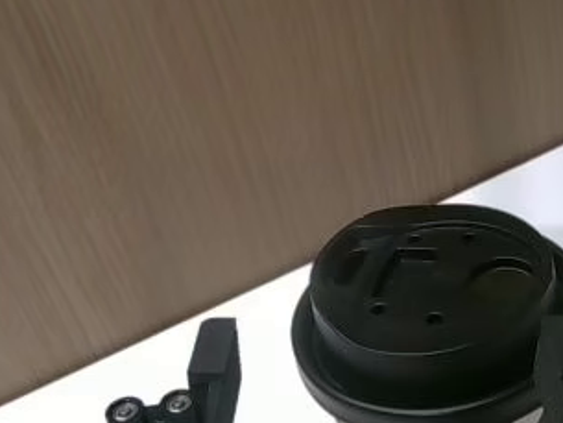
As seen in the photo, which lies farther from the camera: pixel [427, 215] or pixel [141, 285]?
pixel [141, 285]
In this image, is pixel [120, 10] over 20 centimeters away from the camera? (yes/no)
yes
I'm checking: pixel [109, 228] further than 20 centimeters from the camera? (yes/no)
yes
